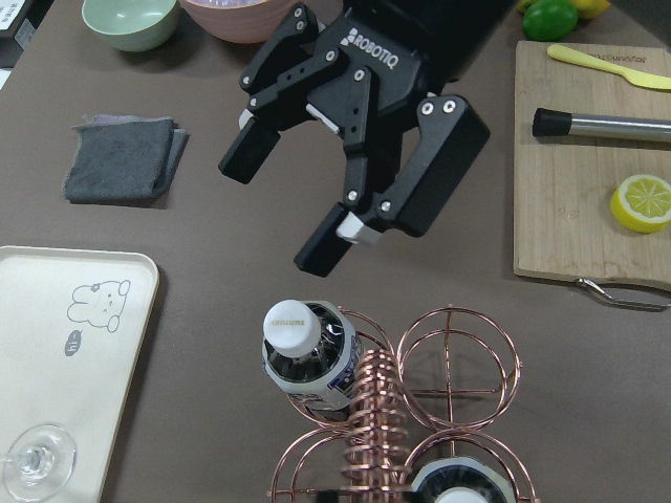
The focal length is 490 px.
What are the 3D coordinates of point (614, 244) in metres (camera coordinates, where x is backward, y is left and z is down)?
(-0.496, -0.284, -0.010)

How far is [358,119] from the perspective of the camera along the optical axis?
0.716ft

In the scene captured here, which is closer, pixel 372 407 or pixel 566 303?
pixel 372 407

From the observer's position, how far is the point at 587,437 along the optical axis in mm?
431

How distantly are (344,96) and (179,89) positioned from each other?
497 mm

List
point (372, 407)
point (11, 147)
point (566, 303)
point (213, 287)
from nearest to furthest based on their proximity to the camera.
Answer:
1. point (372, 407)
2. point (566, 303)
3. point (213, 287)
4. point (11, 147)

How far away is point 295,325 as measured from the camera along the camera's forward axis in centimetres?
29.9

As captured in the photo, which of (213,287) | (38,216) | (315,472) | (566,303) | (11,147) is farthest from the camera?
(11,147)

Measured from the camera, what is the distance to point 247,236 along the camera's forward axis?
1.807 feet

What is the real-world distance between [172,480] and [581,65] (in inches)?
25.61

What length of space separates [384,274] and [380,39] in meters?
0.313

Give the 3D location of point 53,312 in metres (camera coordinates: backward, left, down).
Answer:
(-0.528, 0.306, 0.063)

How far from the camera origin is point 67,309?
52.8 cm

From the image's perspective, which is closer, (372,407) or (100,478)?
(372,407)

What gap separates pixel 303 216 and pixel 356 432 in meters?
0.286

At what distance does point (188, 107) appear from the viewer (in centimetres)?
64.4

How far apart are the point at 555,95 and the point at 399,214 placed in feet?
1.602

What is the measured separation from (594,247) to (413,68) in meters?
0.371

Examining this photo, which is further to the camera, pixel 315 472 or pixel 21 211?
pixel 21 211

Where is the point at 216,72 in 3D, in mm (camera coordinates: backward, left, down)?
(-668, 164, -249)

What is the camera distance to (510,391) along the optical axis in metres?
0.451

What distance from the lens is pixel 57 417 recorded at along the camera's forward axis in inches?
18.78

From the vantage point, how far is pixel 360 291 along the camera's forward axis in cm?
50.9
